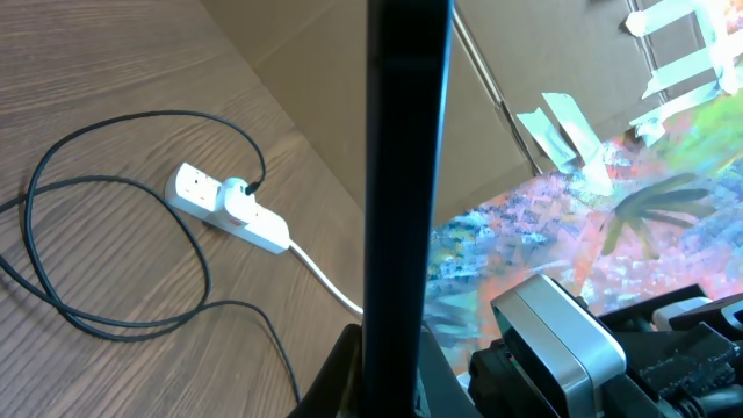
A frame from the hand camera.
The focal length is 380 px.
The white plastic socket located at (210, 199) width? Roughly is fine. Approximately 70 mm
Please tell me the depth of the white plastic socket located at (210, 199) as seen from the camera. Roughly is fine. Approximately 506 mm
